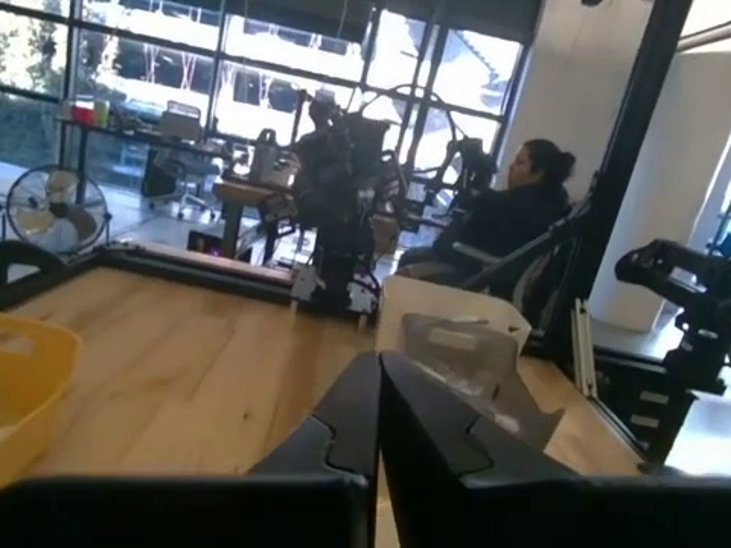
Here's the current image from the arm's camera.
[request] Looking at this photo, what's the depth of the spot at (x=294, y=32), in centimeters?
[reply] From where the picture was taken, the spot at (x=294, y=32) is about 434.9 cm away.
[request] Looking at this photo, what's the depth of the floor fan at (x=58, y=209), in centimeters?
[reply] From where the picture was taken, the floor fan at (x=58, y=209) is about 308.9 cm away.
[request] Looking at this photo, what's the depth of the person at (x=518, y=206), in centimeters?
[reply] From where the picture was taken, the person at (x=518, y=206) is about 238.2 cm away.
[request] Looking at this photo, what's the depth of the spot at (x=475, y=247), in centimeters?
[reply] From where the picture was taken, the spot at (x=475, y=247) is about 237.8 cm away.
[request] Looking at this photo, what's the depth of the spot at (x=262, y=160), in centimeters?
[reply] From where the picture was taken, the spot at (x=262, y=160) is about 228.2 cm away.
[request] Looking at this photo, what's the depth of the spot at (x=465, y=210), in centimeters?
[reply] From where the picture was taken, the spot at (x=465, y=210) is about 240.4 cm away.
